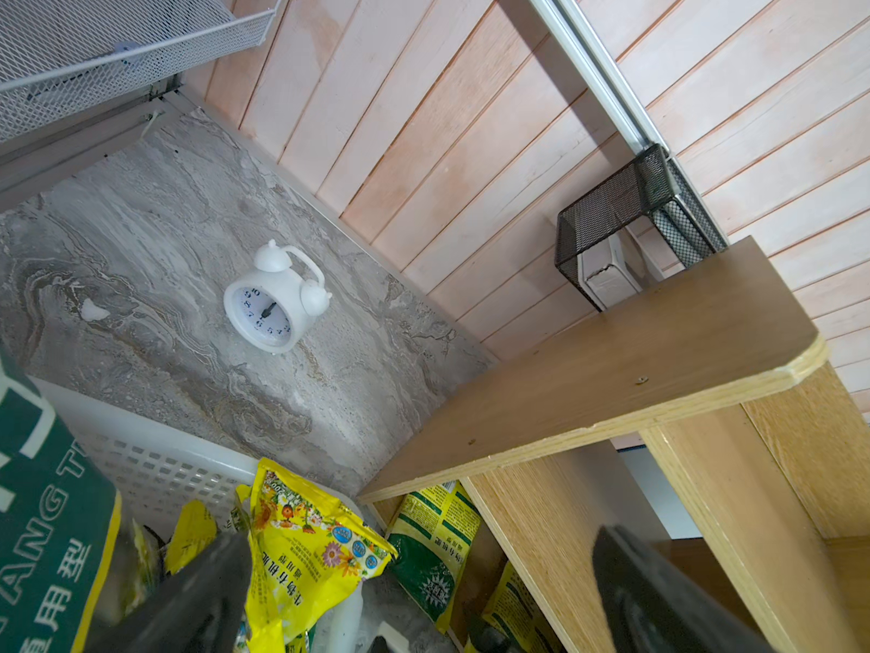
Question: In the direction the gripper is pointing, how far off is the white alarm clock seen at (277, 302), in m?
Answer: Estimated 0.28 meters.

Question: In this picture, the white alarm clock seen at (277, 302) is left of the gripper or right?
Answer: That's left.

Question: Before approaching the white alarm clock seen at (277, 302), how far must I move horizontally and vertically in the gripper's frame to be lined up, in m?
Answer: The gripper should go 0.15 meters to the left and 0.06 meters down.

